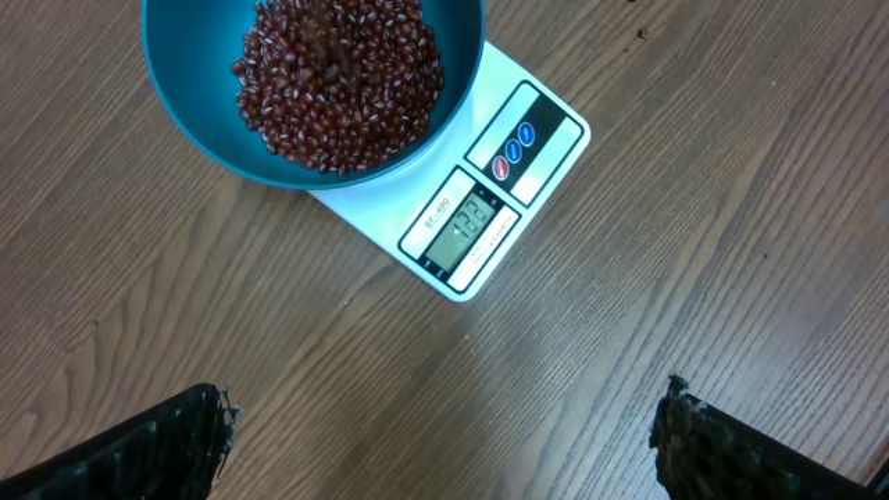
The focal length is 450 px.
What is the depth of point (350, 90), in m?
0.265
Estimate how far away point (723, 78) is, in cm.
32.3
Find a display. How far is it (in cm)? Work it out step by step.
Pixel: (461, 231)
Edge pixels: (437, 264), (484, 201)
Span in the image = √((484 - 437)² + (264 - 201)²) = 79 px
True span ≈ 5.2 cm
Distance = focal length · true span / span in the image = 450 · 5.2 / 79 = 29.6 cm
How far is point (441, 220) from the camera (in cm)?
29.8
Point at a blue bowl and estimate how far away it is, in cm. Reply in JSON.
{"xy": [192, 28], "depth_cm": 24.5}
